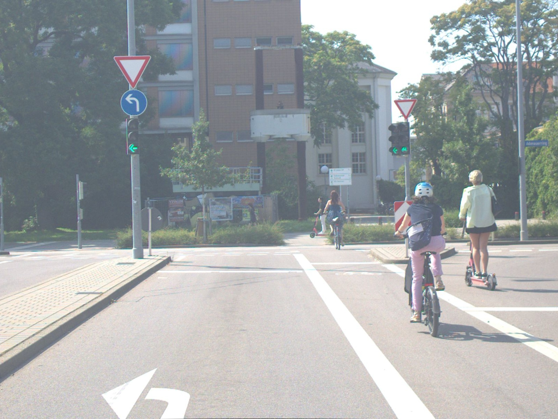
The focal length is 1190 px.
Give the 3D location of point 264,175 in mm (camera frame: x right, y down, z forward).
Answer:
(-899, -2165, 76143)

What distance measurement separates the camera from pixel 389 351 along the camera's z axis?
11741 millimetres

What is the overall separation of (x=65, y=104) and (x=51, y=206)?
7.78m

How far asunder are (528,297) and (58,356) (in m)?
8.98

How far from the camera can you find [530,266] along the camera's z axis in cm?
2482

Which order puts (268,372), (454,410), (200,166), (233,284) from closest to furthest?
(454,410), (268,372), (233,284), (200,166)

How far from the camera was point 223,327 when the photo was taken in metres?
13.6

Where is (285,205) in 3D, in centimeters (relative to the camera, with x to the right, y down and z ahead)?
(37, -24, 6569)

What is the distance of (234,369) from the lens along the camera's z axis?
10.4 meters

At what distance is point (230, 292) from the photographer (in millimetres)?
18669

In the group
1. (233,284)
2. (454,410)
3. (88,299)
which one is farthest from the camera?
(233,284)

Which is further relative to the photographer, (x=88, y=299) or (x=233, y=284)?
(x=233, y=284)

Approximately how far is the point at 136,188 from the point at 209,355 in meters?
61.6

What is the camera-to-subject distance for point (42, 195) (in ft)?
213

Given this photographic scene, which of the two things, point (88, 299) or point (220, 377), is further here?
point (88, 299)

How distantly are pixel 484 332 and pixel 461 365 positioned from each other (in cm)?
249

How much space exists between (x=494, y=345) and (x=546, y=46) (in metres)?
69.6

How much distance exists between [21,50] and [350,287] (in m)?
47.5

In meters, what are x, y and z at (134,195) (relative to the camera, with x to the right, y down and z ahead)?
(-8.81, -0.82, 72.45)

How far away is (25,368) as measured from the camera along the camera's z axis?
10306 mm

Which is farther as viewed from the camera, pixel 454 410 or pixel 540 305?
pixel 540 305

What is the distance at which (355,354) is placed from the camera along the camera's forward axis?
11.4 metres

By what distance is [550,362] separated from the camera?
11.0 m
